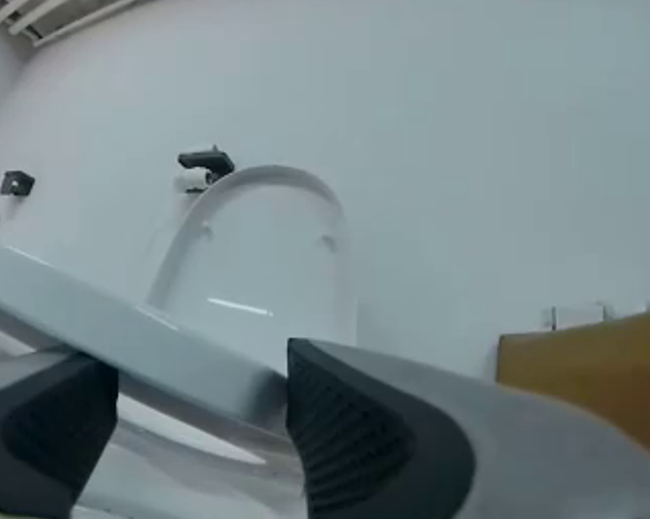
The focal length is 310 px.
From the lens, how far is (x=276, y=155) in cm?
92.3

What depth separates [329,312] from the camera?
0.552 metres

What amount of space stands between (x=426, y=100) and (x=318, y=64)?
1.326 ft

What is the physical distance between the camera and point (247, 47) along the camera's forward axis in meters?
1.077

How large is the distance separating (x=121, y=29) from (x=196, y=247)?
181.2cm

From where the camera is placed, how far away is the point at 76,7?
4.520 ft

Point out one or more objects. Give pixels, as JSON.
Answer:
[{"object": "seat", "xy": [96, 326]}]

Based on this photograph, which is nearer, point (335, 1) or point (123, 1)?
point (335, 1)

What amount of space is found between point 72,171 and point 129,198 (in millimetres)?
432

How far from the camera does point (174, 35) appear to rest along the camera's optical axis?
1.177 meters

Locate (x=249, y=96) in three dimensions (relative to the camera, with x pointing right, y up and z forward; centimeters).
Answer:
(-24.3, 58.9, 100.2)

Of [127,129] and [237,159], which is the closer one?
[237,159]

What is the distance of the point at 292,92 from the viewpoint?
0.986 meters

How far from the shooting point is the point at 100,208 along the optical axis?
931 millimetres

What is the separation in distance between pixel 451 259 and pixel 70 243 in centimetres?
125.6

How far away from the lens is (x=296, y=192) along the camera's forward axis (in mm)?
673

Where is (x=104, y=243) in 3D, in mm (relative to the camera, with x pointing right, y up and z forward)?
(-749, 31, 890)

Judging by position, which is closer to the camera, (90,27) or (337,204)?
(337,204)
